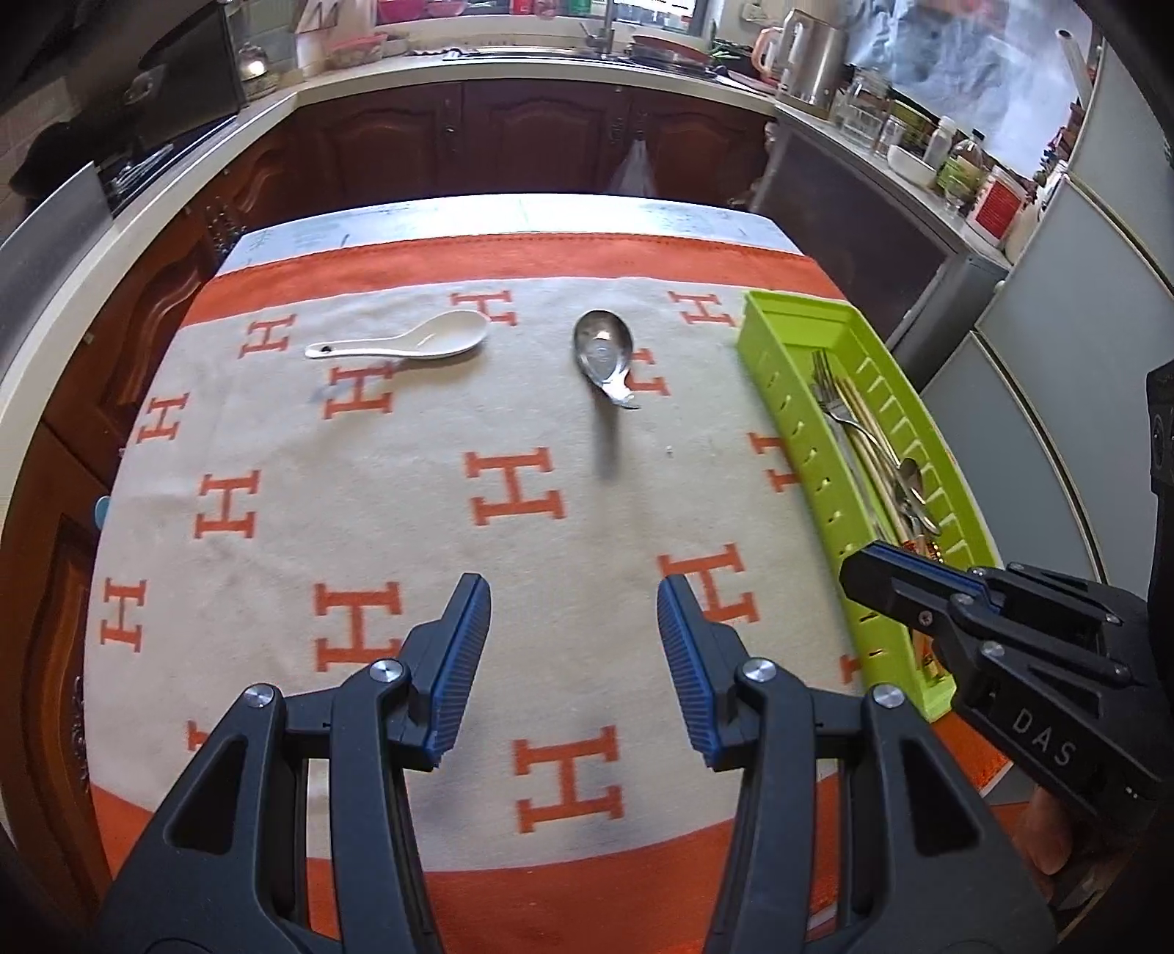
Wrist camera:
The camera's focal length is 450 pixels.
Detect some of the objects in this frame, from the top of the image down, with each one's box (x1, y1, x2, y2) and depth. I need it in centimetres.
1. clear plastic bag: [608, 139, 656, 197]; 87.8 cm
2. green plastic basket: [737, 291, 999, 721]; 32.5 cm
3. metal spoon: [572, 310, 639, 409]; 30.0 cm
4. metal spoon: [305, 310, 489, 360]; 28.7 cm
5. metal fork: [813, 349, 941, 536]; 29.2 cm
6. metal spoon: [897, 457, 941, 536]; 24.8 cm

